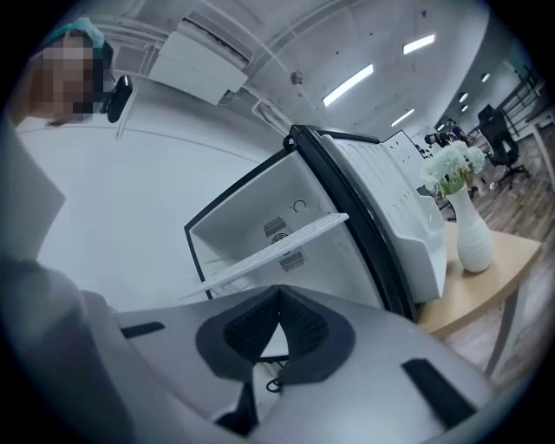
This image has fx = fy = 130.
Input: Compute the depth of point <202, 141> in camera coordinates. Report lengths in cm. Use a full sentence.
Output: The distance between the lens and point <202, 141> is 99.0 cm.
Input: depth of point <258, 158>
Report lengths in cm. Use a full sentence.
Output: Point <258, 158> appears at a camera distance of 175.1 cm.
Input: Camera distance of point <308, 111>? Report lengths in cm. Use a full sentence.
Output: Point <308, 111> has a depth from the camera of 267.6 cm.
Input: is point <296, 225> nearer to camera compared to point <165, 160>
(yes/no)
Output: Yes
Input: Is point <186, 148> further back in the scene than point <204, 120>? (yes/no)
Output: No
Input: how far between point <165, 160> and point <296, 225>
Report lengths in cm. Use a full sentence.
Output: The estimated distance from point <296, 225> to point <165, 160> is 89.3 cm.
Input: Can you estimate how far point <258, 158> is from point <186, 148>? Report lengths in cm. Use a full sentence.
Output: The estimated distance from point <258, 158> to point <186, 148> is 109.8 cm.
